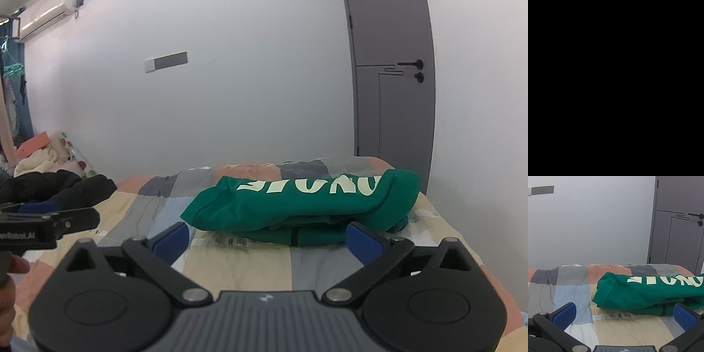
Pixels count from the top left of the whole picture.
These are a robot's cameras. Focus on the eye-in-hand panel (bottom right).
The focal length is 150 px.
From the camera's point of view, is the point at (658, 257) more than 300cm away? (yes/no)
no
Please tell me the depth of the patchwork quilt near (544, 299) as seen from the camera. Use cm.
60.9cm
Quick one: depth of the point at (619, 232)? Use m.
2.000m
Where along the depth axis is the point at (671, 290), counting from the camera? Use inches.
19.6in
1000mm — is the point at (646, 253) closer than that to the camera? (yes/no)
no
